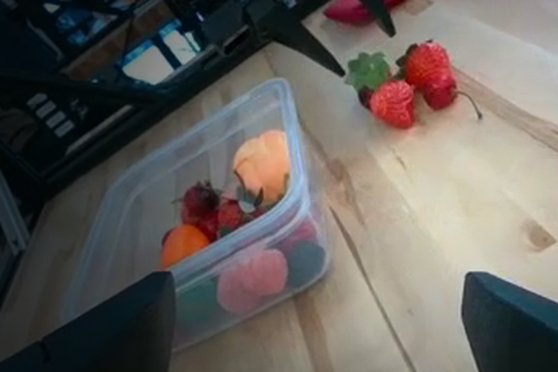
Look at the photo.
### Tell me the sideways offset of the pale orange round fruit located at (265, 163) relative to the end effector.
Left 25 mm.

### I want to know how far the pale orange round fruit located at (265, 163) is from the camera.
Around 351 mm.

